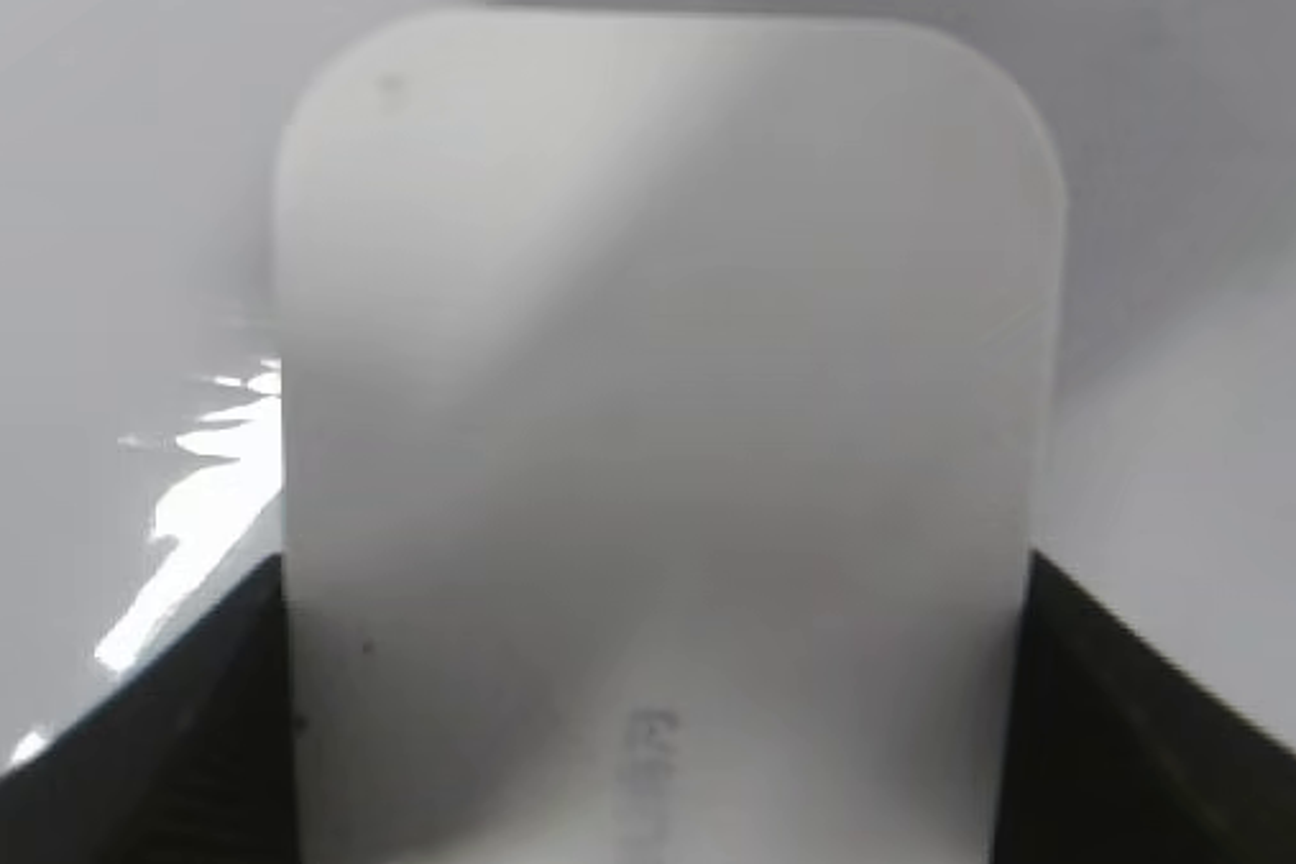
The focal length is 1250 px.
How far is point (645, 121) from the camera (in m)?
0.095
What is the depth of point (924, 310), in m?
0.098
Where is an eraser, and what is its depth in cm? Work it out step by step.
Position in the image: (663, 438)
Edge pixels: (287, 516), (1028, 516)
Apparent size = 1028 - 287 = 741 px
Real size ≈ 6.0 cm
Depth = focal length * real size / apparent size = 1250 * 6.0 / 741 = 10.1 cm
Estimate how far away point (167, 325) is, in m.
0.183
